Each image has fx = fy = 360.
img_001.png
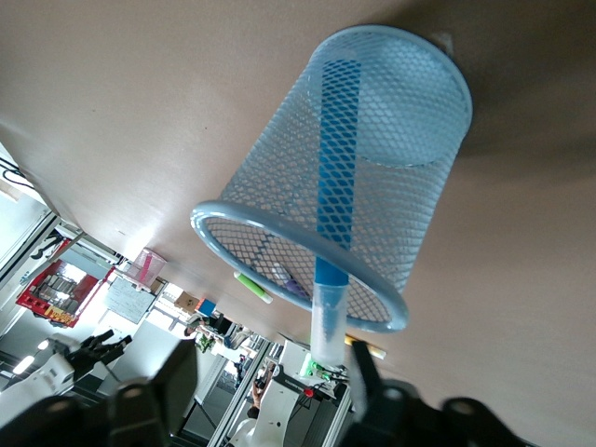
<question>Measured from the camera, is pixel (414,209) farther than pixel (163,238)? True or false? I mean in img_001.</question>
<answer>false</answer>
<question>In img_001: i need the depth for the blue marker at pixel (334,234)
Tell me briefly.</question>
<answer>0.104 meters, roughly.</answer>
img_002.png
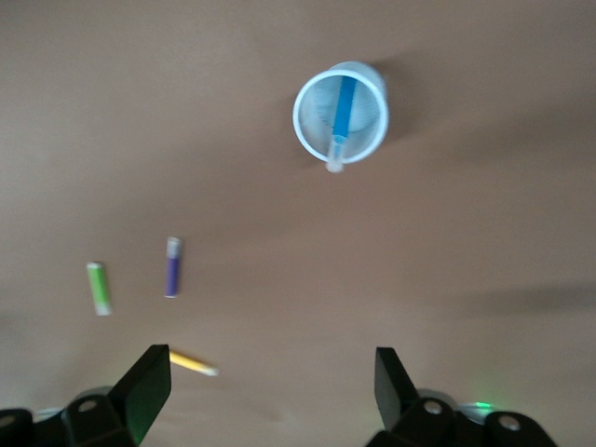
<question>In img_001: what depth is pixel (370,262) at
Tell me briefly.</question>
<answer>0.106 meters, roughly.</answer>
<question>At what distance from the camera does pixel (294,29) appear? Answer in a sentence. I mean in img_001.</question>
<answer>That's 0.157 meters.</answer>
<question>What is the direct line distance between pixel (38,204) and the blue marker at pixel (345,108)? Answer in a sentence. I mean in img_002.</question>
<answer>I'd say 0.579 meters.</answer>
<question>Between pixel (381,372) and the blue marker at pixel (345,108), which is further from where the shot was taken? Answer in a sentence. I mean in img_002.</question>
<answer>My answer is the blue marker at pixel (345,108).</answer>
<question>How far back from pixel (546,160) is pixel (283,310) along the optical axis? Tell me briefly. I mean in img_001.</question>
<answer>Roughly 0.683 meters.</answer>
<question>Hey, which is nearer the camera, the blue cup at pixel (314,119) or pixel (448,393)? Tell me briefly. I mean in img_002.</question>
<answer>The blue cup at pixel (314,119), I think.</answer>
